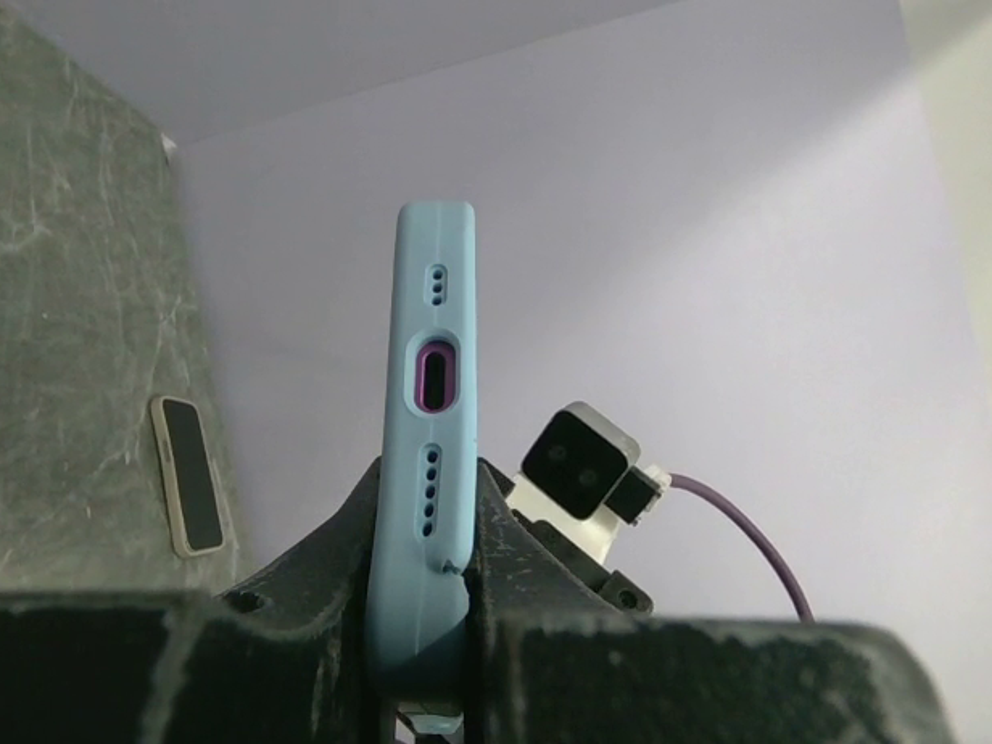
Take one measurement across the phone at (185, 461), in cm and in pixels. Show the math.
True size ~ 15.3 cm
Endpoints: (175, 399), (200, 554)
Size in the image = sqrt((200 - 175)**2 + (554 - 399)**2) = 157 px
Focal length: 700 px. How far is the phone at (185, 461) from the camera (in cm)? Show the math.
Distance = focal length * true size / size in the image = 700 * 15.3 / 157 = 68.2 cm
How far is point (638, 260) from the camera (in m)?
0.816
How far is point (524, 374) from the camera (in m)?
0.820
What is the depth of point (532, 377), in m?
0.819
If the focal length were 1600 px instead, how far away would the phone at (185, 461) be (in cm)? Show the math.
Distance = focal length * true size / size in the image = 1600 * 15.3 / 157 = 155.9 cm
